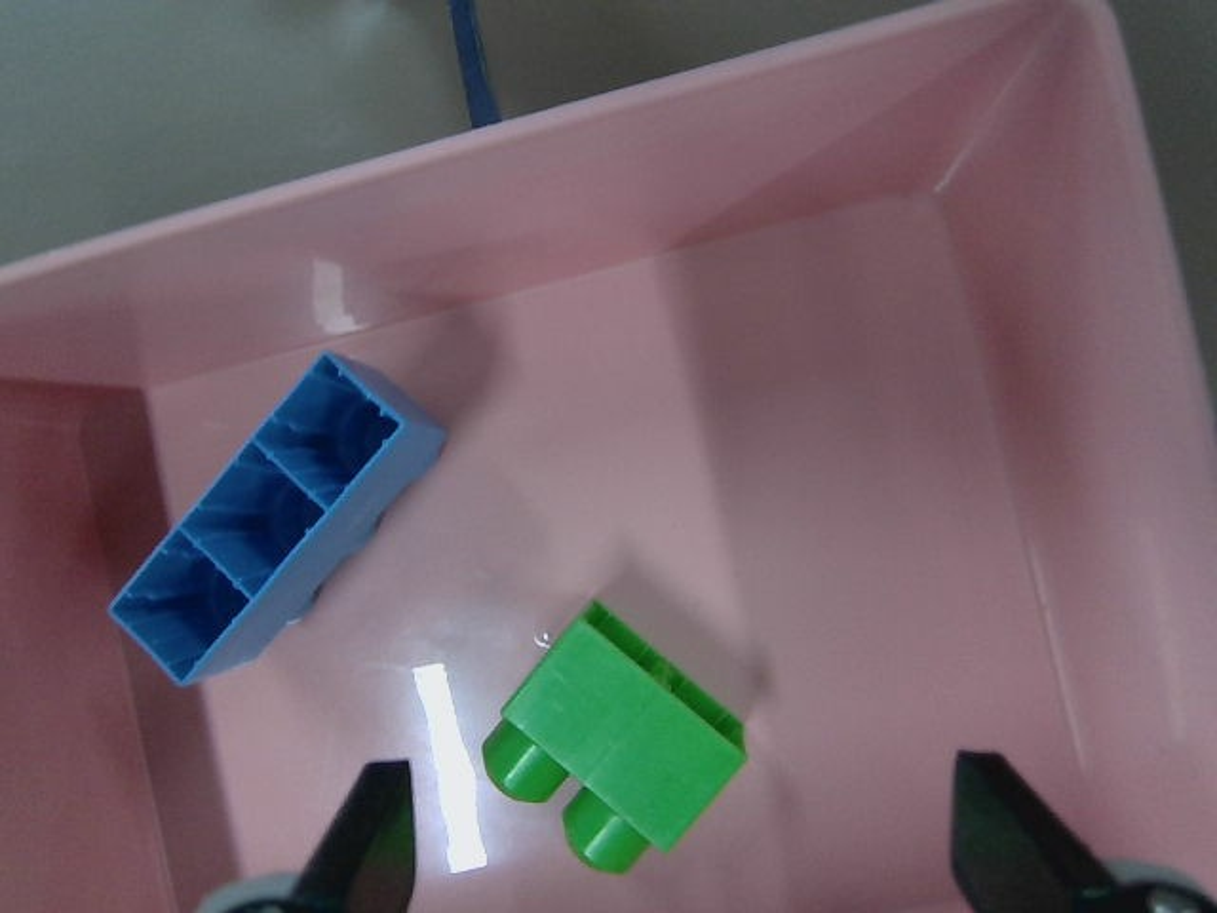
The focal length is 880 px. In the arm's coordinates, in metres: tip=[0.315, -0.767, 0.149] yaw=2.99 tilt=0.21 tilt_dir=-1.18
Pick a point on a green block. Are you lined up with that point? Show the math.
Green block: pixel (622, 740)
Going straight down, the gripper lands at: (696, 667)
Gap right in the image ~ -0.022 m
Gap up in the image ~ -0.016 m
Image right, in the arm's axes = (cos(yaw), sin(yaw)) = (cos(2.99), sin(2.99)) = (-0.989, 0.151)
Image up, in the arm's axes = (-sin(yaw), cos(yaw)) = (-0.151, -0.989)
Move = gap right * image right + gap up * image up = -0.022 * (-0.989, 0.151) + (-0.016) * (-0.151, -0.989) = (0.024, 0.013) m
Goal = tip + move = (0.315, -0.767) + (0.024, 0.013) = (0.339, -0.754) m
Distance to move = sqrt(0.024**2 + 0.013**2) = 0.027 m
Lined up (within 0.02 m)? 0.027 >= 0.02, so no
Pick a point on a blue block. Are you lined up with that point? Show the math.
Blue block: pixel (278, 516)
Going straight down, the gripper lands at: (696, 667)
Gap right in the image ~ -0.131 m
Gap up in the image ~ 0.052 m
Image right, in the arm's axes = (cos(yaw), sin(yaw)) = (cos(2.99), sin(2.99)) = (-0.989, 0.151)
Image up, in the arm's axes = (-sin(yaw), cos(yaw)) = (-0.151, -0.989)
Move = gap right * image right + gap up * image up = -0.131 * (-0.989, 0.151) + 0.052 * (-0.151, -0.989) = (0.122, -0.071) m
Goal = tip + move = (0.315, -0.767) + (0.122, -0.071) = (0.437, -0.838) m
Distance to move = sqrt(0.122**2 + (-0.071)**2) = 0.141 m
Lined up (within 0.02 m)? 0.141 >= 0.02, so no
